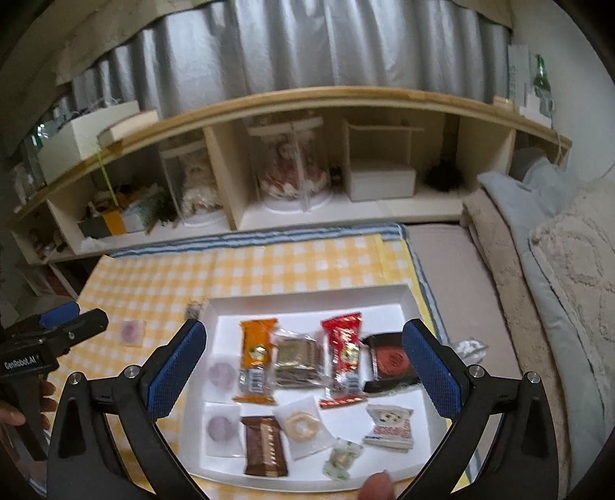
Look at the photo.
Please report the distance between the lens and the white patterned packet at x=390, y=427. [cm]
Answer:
20.2
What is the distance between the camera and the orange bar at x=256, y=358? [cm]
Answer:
28.4
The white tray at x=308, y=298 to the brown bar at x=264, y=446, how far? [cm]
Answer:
21.8
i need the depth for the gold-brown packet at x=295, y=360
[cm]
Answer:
27.0
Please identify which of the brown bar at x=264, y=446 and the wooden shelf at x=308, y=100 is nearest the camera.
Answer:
brown bar
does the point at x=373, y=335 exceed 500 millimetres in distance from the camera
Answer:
No.
